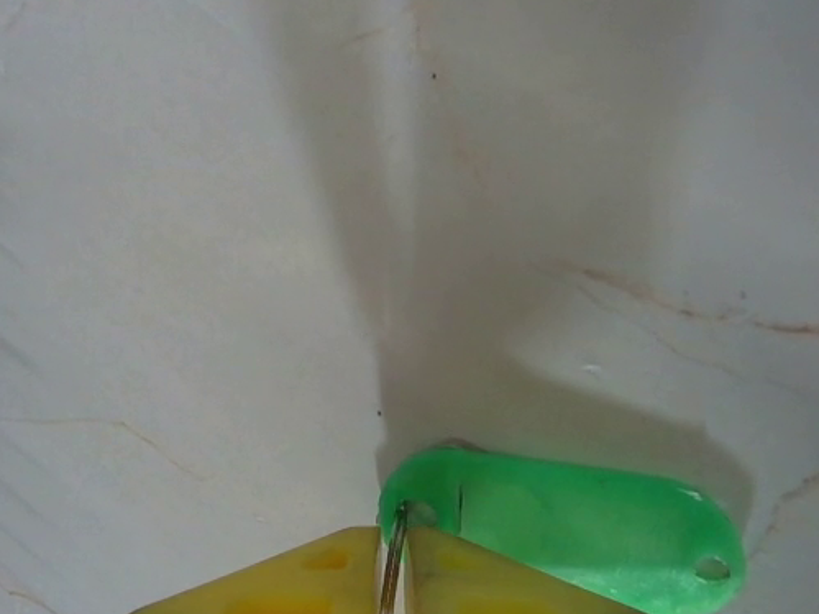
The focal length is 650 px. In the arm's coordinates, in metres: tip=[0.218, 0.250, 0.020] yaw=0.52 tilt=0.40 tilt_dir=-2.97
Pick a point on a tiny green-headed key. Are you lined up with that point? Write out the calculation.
Tiny green-headed key: pixel (585, 532)
Spot straight below the gripper: (414, 522)
Offset right in the picture ≈ 0.026 m
Offset up in the picture ≈ 0.007 m
Picture right, in the arm's axes = (cos(yaw), sin(yaw)) = (cos(0.52), sin(0.52)) = (0.868, 0.497)
Picture up, in the arm's axes = (-sin(yaw), cos(yaw)) = (-0.497, 0.868)
Move = offset right · picture right + offset up · picture up = 0.026 · (0.868, 0.497) + 0.007 · (-0.497, 0.868) = (0.019, 0.019) m
Target = tip + move = (0.218, 0.250) + (0.019, 0.019) = (0.237, 0.269) m
Distance to move = √(0.019² + 0.019²) = 0.027 m
Lined up (within 0.02 m)? 0.027 ≥ 0.02, so no
